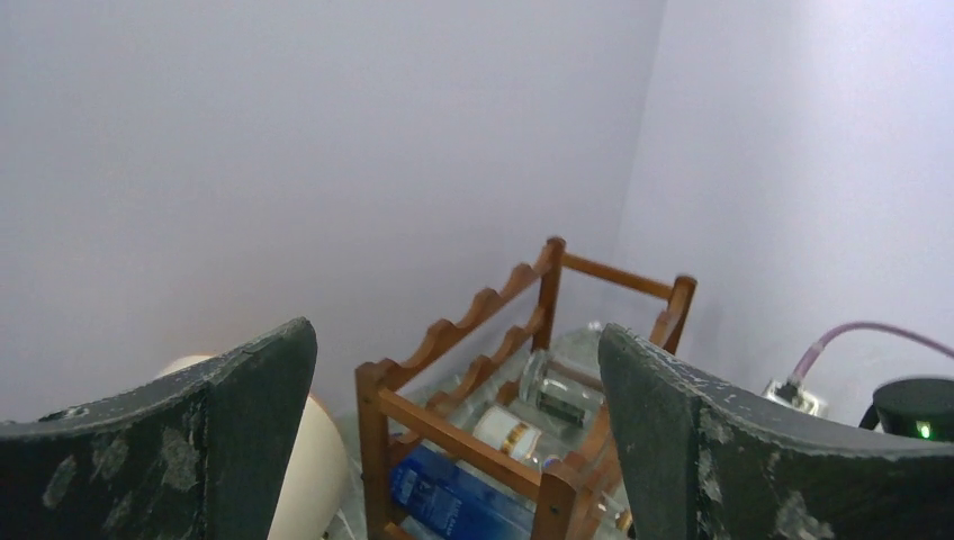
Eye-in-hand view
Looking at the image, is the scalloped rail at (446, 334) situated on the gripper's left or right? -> Left.
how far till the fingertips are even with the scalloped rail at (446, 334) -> 8.5 in.
